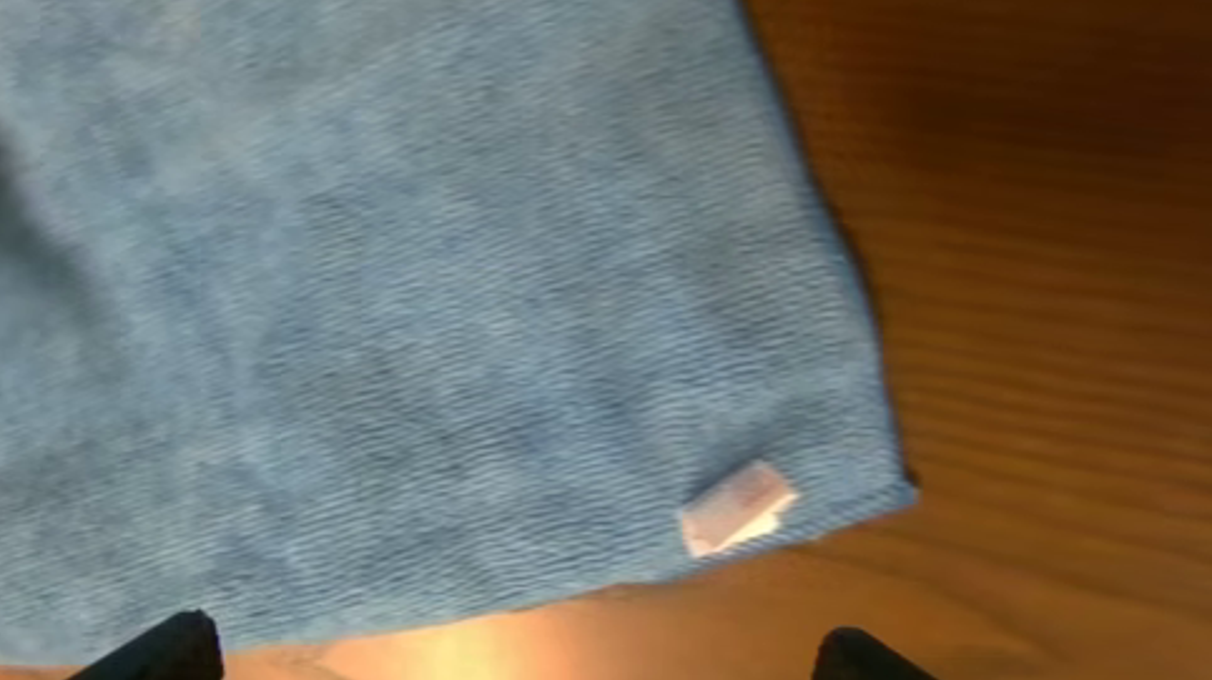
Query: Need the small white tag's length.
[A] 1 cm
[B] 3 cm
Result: [B]
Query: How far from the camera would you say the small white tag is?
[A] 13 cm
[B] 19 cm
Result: [B]
